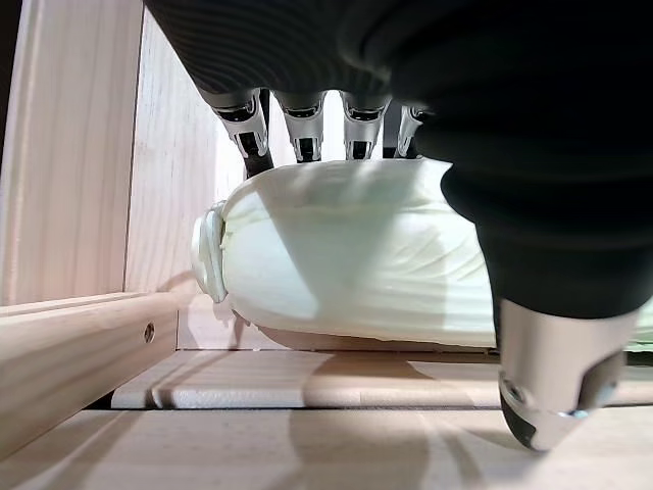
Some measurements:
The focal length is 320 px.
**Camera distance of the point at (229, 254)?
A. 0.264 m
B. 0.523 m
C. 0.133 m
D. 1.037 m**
C.

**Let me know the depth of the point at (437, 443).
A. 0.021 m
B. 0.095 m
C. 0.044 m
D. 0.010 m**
B.

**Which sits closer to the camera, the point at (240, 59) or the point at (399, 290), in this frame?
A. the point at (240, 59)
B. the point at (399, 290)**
A.

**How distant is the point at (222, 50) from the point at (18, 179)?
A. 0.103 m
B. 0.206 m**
A.

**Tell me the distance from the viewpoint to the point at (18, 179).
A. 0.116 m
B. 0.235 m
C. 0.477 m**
A.

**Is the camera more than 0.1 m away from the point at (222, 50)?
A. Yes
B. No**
B.

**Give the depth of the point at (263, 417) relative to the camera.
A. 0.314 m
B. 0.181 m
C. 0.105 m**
C.

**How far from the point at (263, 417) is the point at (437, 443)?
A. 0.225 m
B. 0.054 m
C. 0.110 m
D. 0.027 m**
B.

